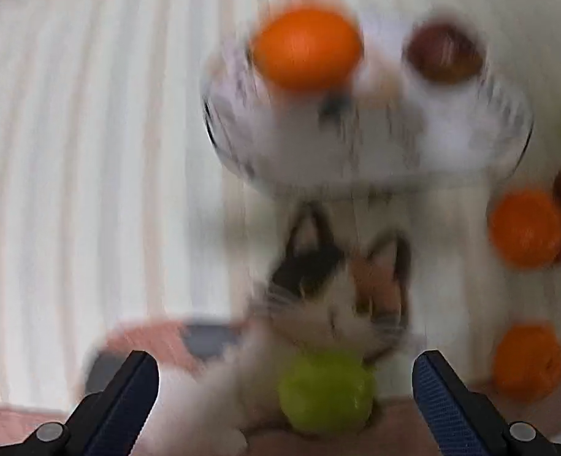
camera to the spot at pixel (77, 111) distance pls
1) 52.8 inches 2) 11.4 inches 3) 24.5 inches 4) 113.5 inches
2) 11.4 inches
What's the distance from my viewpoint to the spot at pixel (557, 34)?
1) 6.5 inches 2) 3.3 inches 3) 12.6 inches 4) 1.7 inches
3) 12.6 inches
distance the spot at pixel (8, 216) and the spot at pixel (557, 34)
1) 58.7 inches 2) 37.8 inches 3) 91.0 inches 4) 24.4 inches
4) 24.4 inches
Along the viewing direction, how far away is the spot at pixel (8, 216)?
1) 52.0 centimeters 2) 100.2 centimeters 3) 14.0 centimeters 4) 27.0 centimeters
4) 27.0 centimeters
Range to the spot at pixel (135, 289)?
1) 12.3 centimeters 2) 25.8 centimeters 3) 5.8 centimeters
2) 25.8 centimeters
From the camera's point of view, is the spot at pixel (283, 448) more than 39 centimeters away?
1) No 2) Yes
1) No
